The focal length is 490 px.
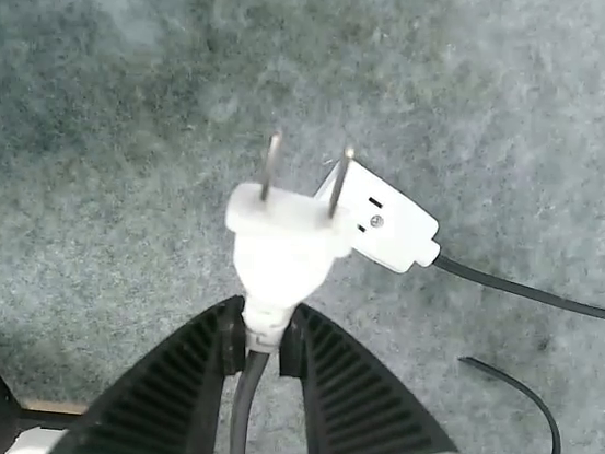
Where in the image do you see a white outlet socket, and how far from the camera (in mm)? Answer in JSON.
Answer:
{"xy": [384, 223], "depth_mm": 205}

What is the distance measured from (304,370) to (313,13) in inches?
5.78

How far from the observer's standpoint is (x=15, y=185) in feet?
0.683

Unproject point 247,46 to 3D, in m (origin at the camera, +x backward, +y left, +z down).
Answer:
(-0.200, 0.022, -0.072)

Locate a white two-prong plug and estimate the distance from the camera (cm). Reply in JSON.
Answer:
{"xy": [282, 237], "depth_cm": 11.3}

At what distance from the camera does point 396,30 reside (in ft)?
0.668

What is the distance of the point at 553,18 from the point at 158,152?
0.572 ft

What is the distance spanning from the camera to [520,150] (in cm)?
22.3

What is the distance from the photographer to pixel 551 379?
261 millimetres

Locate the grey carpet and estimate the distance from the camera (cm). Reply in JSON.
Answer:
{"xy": [106, 138], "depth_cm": 20.5}

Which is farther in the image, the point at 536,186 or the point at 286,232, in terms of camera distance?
the point at 536,186

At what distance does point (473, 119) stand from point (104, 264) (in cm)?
17.5

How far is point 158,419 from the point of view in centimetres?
8.6

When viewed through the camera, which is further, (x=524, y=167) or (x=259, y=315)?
(x=524, y=167)

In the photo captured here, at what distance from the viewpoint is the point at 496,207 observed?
0.230 m

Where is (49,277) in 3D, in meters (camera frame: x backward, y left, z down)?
(-0.221, 0.113, 0.023)

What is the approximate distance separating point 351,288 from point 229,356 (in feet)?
0.423

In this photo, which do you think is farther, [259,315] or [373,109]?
[373,109]

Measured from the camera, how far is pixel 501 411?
26.4 centimetres

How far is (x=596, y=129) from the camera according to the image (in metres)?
0.224
